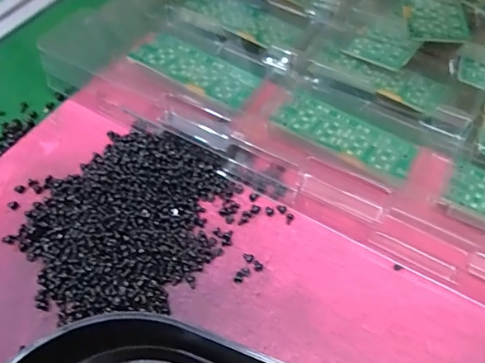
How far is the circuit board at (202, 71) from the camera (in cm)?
34.4
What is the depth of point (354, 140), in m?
0.313
